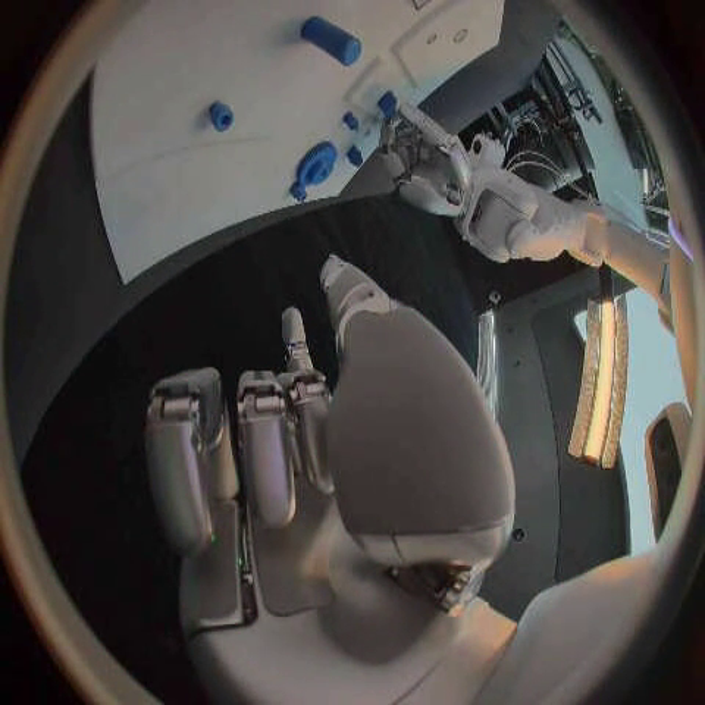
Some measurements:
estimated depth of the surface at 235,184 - 15.7 cm
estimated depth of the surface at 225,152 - 11.5 cm
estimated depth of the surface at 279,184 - 21.4 cm
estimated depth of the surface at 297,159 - 19.4 cm
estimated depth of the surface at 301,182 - 22.5 cm
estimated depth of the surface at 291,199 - 26.6 cm
